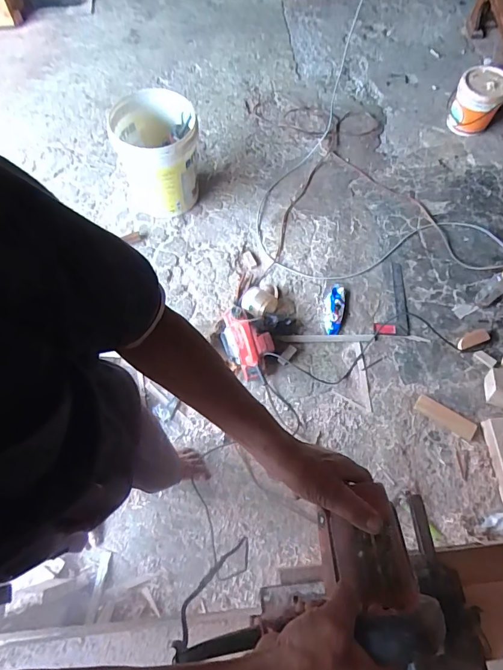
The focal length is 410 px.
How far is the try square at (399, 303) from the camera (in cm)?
149.1
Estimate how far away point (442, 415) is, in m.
1.293
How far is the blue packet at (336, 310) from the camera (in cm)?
147.7
